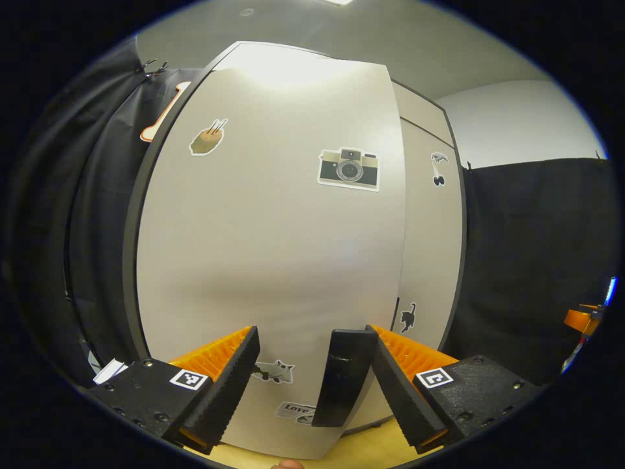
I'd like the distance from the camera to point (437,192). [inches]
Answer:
Around 11.9 inches.
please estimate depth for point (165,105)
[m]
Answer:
Around 0.395 metres.
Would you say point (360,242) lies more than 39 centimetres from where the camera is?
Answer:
No.
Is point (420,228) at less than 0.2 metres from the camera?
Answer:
No.
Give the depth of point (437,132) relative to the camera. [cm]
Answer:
Around 32.8 centimetres.
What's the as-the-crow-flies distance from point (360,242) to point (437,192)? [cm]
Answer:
Around 24.4 centimetres.
